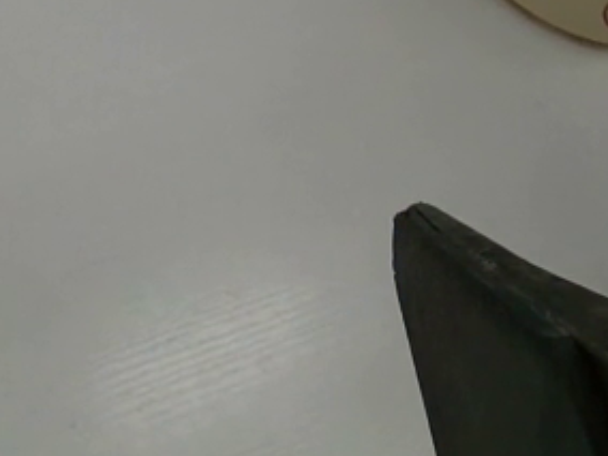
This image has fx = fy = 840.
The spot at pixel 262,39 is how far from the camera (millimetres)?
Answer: 504 millimetres or so.
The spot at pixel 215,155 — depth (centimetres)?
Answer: 46.1 centimetres, roughly.
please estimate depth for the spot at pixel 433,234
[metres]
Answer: It's 0.136 metres away.
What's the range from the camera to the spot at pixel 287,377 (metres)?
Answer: Looks like 0.429 metres.
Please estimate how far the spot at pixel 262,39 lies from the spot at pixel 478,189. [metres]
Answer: Looks like 0.158 metres.
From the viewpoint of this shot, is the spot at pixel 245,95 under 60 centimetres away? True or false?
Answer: True.
